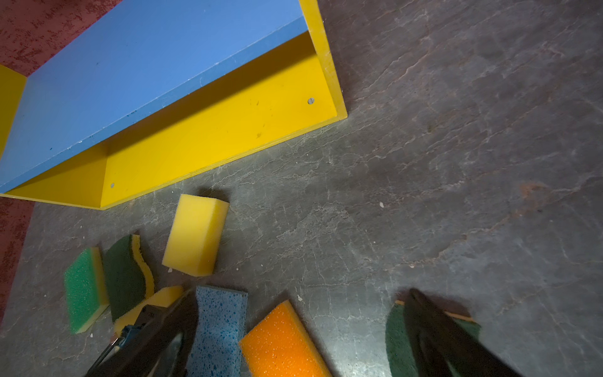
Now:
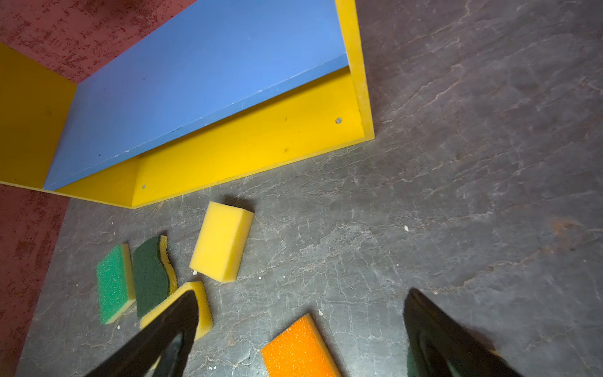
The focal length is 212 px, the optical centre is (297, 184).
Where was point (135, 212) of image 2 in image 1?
[105, 213]
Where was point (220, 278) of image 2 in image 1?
[196, 273]
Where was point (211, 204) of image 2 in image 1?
[182, 196]
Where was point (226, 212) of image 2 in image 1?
[198, 203]
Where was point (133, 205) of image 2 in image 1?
[102, 206]
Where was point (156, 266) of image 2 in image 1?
[128, 266]
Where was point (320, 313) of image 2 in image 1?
[299, 298]
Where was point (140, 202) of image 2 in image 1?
[110, 201]
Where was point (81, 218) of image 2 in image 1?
[47, 225]
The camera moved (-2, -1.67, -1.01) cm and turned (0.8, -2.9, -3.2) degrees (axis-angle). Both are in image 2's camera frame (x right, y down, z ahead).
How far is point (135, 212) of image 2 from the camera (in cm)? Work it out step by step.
Match in image 1: (105, 213)
Lens distortion: small
Corrected for the turn = (105, 213) rotated by (-0.8, 2.9, 3.2) degrees = (122, 205)
Shift in x = 122 − 135 = -13 px
Pixels from centre = 122 − 297 = -175 px
Depth = (focal length × move right − pixels from centre × move ahead) ÷ shift = (212 × (-2) − (-175) × (-1.01)) ÷ (-13) = (-424 − 176.75) ÷ (-13) = -600.75 ÷ (-13) = 46.2 cm
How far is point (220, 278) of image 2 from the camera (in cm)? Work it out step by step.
Match in image 1: (196, 273)
Lens distortion: small, but non-square pixels can throw off triangulation
Estimated depth ≈ 29.2 cm
